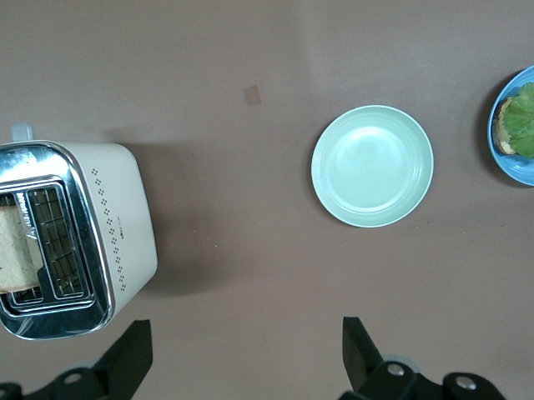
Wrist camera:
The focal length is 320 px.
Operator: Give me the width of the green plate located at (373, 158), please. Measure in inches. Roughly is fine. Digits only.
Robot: 8
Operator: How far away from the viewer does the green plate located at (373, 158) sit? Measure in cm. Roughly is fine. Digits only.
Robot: 54
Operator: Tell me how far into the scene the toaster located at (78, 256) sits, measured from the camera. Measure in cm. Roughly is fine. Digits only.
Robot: 39
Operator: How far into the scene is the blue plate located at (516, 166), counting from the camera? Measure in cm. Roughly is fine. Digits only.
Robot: 54
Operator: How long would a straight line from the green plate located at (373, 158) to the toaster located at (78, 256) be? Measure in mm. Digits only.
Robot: 455
